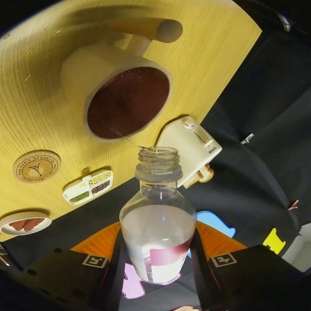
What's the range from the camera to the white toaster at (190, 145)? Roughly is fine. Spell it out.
thirty-eight centimetres
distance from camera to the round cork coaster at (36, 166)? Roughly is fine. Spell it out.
nineteen centimetres
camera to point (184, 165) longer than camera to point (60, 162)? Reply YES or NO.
YES
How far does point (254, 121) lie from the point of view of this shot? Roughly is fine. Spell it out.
eighty-three centimetres
